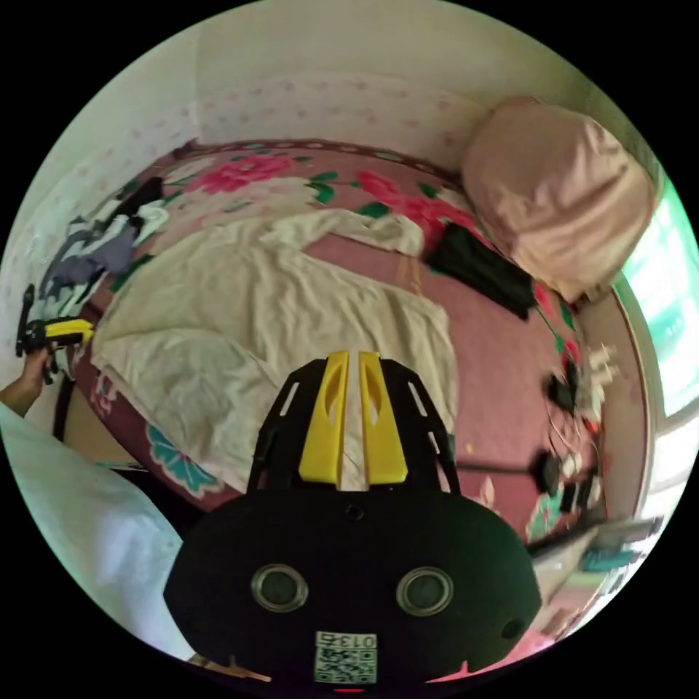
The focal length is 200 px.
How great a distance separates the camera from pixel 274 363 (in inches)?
11.30

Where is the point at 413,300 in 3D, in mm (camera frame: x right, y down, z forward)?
(113, -102, 357)

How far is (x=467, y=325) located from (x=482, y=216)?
0.606 meters

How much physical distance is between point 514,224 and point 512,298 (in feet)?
1.114

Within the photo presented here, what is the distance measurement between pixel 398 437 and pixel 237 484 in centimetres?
25.8

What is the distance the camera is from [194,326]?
29.4 centimetres

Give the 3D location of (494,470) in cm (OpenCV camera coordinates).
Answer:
(25.3, 20.2, 27.4)

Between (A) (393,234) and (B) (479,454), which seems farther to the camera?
(A) (393,234)

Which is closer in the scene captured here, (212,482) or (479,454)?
(212,482)

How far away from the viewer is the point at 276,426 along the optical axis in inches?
2.92

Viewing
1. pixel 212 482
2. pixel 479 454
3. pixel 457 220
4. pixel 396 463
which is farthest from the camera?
pixel 457 220

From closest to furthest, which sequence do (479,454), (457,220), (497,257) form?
1. (479,454)
2. (497,257)
3. (457,220)

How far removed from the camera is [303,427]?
74mm

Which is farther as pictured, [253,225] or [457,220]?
[457,220]

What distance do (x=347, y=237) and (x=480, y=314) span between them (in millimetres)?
358

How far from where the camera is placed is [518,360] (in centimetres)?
36.8

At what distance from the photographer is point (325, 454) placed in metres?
0.064

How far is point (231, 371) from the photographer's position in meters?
0.263

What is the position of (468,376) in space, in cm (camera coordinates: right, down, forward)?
(21.2, 3.6, 33.4)

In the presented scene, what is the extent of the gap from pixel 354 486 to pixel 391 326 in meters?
0.256

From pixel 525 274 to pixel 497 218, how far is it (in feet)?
0.893

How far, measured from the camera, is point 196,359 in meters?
0.251

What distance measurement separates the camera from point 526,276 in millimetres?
421
